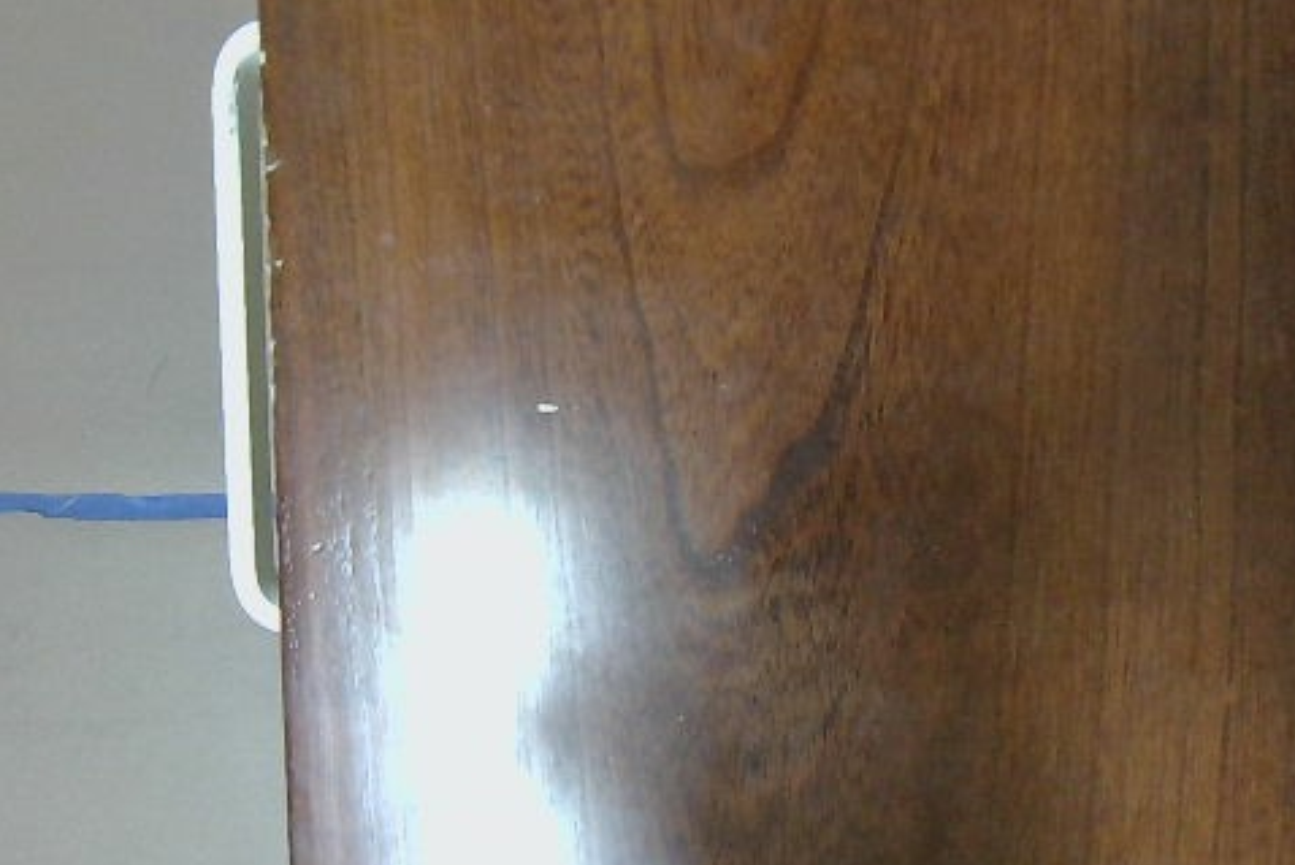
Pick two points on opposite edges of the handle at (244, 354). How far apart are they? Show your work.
Physical size ~ 17.0 cm
Opposite edges: (235, 34), (253, 619)
Apparent size = sqrt((253 - 235)**2 + (619 - 34)**2) = 585 px
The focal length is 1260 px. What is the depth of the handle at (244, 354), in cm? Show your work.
Depth = focal length * physical size / apparent size = 1260 * 17.0 / 585 = 36.6 cm
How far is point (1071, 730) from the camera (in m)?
0.293
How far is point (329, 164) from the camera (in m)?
0.284
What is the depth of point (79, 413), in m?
0.505
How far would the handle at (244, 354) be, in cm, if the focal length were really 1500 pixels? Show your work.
Depth = focal length * physical size / apparent size = 1500 * 17.0 / 585 = 43.6 cm
